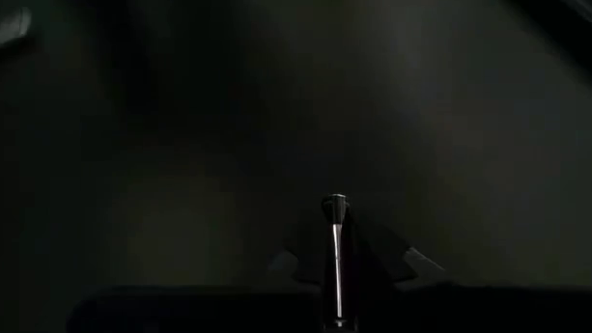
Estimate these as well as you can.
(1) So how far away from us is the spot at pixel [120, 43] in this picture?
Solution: 0.197 m
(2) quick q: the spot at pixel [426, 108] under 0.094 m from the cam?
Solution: no
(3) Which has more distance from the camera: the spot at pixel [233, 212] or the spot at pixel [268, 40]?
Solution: the spot at pixel [268, 40]
